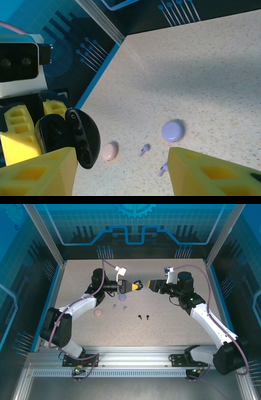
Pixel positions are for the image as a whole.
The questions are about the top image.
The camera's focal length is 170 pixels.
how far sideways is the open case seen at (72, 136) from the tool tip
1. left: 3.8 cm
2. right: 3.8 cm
1.
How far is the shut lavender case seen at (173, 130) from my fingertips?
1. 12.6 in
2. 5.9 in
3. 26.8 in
1.
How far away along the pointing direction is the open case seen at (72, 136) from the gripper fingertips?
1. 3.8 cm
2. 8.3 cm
1.
